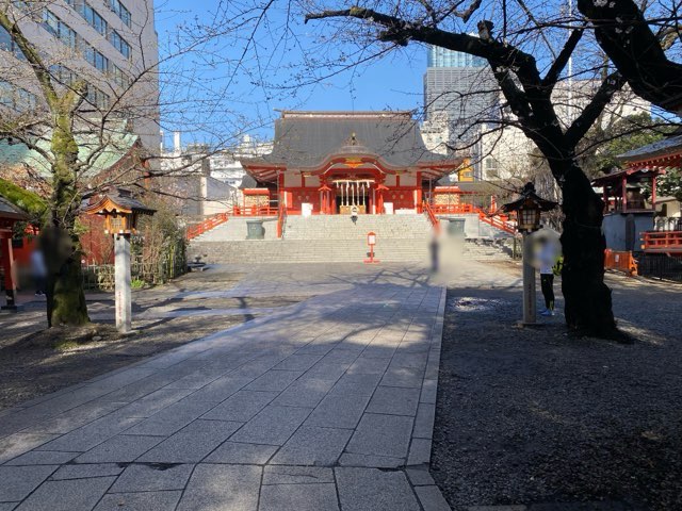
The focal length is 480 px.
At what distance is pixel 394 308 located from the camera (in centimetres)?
1105

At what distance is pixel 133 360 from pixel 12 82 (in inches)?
187

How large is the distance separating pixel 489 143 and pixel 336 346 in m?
4.77

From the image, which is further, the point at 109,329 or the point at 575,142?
the point at 109,329

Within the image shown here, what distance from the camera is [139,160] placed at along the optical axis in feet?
27.3

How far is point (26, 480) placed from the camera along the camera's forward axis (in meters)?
3.01

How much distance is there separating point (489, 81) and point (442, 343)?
14.7 ft

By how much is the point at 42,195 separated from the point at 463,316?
8.89 m

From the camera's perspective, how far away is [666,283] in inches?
626

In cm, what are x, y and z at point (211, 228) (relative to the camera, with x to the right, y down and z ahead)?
(-862, -181, 3219)

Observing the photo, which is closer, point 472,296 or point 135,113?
point 135,113

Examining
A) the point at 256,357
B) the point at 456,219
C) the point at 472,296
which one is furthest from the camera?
the point at 456,219

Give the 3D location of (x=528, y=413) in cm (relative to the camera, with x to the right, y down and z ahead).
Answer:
(170, 143, 438)

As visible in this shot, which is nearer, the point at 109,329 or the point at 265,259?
the point at 109,329

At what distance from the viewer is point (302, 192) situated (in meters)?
38.2

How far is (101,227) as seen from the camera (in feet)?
57.8

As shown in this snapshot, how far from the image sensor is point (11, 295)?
12.9 meters

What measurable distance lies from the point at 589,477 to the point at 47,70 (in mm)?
8563

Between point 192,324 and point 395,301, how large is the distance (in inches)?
195

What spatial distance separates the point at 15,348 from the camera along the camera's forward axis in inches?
314

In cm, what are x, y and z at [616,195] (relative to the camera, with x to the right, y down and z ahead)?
(1176, -257, 2064)

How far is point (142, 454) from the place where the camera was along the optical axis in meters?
3.38

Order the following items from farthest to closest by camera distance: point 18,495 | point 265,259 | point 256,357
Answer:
1. point 265,259
2. point 256,357
3. point 18,495
